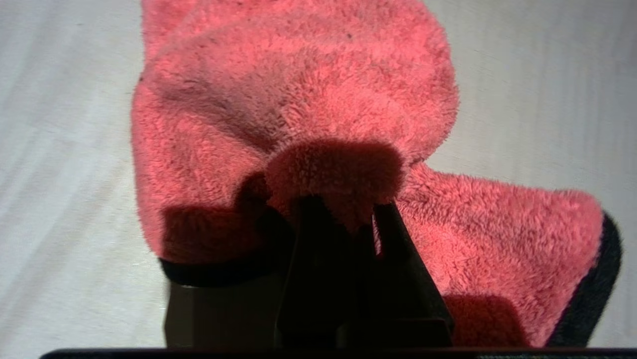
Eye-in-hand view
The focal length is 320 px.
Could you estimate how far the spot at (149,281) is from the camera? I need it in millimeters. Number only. 129
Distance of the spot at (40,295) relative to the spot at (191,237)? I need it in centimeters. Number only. 6.3
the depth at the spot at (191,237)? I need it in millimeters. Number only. 122
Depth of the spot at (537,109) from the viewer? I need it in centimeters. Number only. 16.4
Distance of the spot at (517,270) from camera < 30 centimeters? Yes
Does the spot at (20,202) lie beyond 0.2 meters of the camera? No
